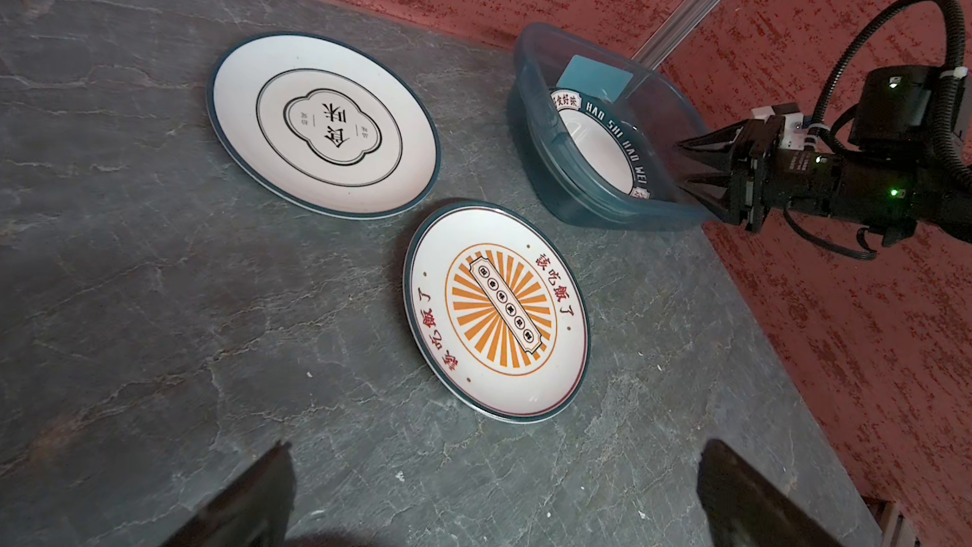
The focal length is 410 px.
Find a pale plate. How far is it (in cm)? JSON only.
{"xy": [491, 290], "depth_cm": 36.0}
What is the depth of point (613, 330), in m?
0.430
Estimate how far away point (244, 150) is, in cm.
29.5
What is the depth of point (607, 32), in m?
0.696
